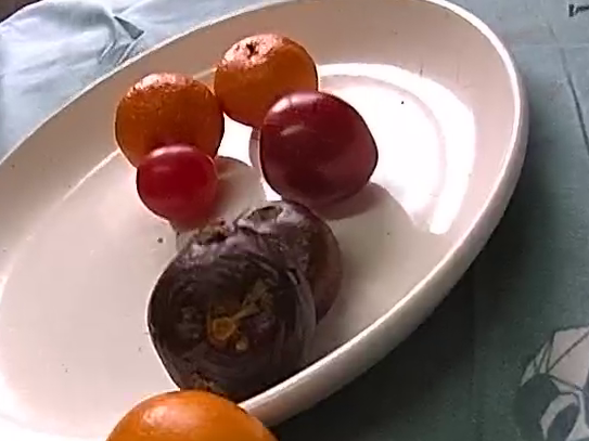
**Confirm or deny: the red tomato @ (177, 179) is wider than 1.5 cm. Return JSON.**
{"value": true}

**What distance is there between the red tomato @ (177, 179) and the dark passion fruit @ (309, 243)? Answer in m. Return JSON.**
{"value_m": 0.080}

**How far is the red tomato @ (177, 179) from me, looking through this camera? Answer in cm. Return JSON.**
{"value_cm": 25.0}

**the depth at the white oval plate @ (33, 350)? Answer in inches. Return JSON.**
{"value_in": 10.2}

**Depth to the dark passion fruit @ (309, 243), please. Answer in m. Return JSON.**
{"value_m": 0.188}

